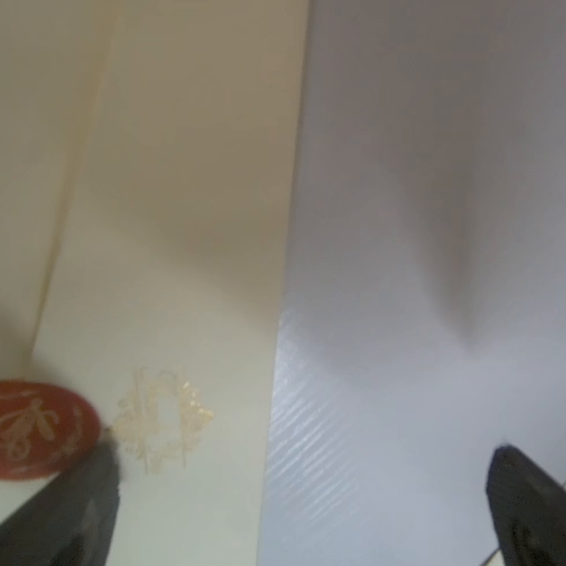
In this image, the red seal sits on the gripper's left.
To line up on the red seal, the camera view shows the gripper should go up.
